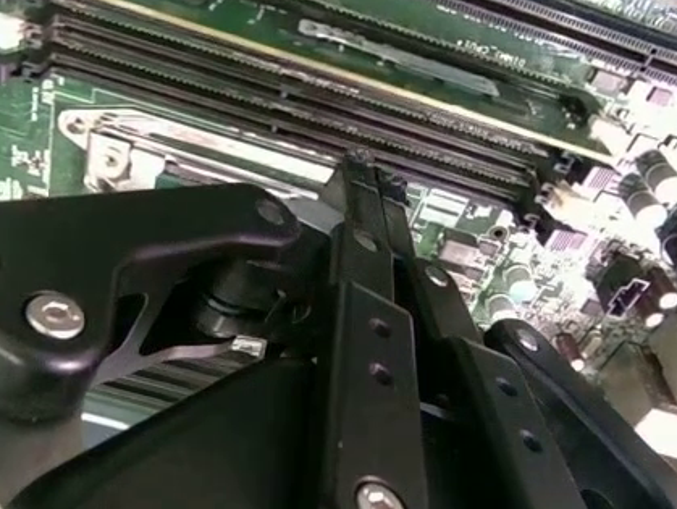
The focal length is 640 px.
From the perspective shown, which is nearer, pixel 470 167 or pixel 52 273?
pixel 52 273

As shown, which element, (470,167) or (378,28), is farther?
(470,167)

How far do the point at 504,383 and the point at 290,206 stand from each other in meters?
0.06

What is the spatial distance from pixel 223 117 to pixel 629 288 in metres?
0.13

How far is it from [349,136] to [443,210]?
37mm

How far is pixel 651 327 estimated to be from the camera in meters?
0.21

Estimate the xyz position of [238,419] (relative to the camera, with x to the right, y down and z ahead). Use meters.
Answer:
(-0.012, 0.019, 0.075)

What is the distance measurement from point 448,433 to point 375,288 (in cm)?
2.6

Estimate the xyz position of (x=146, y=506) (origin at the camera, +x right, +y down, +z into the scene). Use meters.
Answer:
(-0.018, 0.024, 0.060)

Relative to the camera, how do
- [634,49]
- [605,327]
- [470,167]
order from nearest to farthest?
[634,49] → [470,167] → [605,327]

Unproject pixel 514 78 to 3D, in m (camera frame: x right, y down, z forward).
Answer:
(0.044, -0.044, 0.160)

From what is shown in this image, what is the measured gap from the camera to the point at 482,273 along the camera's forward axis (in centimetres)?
20.0

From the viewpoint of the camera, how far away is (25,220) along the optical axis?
8.0 cm

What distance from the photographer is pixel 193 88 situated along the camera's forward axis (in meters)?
0.17

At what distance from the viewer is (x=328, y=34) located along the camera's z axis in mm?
141

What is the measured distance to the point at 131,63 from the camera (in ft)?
0.54

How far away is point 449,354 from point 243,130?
0.10 meters

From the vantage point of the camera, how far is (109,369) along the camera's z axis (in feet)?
0.29

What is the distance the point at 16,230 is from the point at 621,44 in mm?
134

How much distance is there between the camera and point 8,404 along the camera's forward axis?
2.68 inches

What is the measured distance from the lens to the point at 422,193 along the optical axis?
0.19 meters

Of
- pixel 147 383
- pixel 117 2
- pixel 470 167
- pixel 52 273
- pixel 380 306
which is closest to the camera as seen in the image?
pixel 52 273

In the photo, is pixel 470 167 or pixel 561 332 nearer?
pixel 470 167
